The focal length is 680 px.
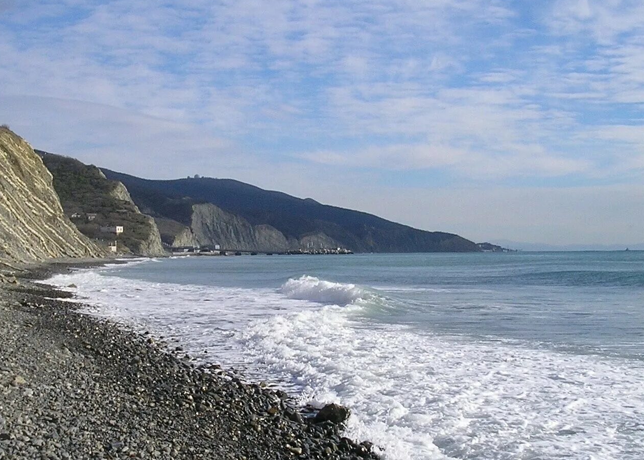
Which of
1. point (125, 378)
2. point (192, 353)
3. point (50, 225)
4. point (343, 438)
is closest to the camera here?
point (343, 438)

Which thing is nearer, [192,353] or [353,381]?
[353,381]

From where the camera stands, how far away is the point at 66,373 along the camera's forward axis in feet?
28.6

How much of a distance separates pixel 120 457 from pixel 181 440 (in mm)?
947

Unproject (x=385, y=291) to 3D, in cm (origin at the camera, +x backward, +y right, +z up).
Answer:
(-3177, 291, -281)

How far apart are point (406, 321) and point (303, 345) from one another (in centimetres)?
579

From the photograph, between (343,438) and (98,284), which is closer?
(343,438)

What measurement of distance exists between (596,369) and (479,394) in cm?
296

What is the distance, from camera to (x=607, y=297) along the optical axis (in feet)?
95.2

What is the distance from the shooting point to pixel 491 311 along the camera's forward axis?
21.8m

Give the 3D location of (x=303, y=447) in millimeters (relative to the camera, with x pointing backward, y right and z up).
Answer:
(-6877, -189, -2150)

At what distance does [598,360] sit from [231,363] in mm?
6402

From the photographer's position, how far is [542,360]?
12235 millimetres

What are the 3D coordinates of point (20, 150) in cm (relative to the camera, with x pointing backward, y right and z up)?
(-6171, -2810, 736)

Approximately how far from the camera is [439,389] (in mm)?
9828

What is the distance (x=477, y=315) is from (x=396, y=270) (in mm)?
42728

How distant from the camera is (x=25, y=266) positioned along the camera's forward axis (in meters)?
39.4

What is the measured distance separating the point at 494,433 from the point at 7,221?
47160 millimetres

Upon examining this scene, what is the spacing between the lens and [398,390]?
9.73m

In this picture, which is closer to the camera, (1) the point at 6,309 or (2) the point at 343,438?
(2) the point at 343,438

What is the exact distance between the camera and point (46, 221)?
60257mm

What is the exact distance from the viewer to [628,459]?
708 centimetres

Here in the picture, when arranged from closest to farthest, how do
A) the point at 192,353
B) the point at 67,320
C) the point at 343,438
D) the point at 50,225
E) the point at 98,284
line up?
the point at 343,438, the point at 192,353, the point at 67,320, the point at 98,284, the point at 50,225
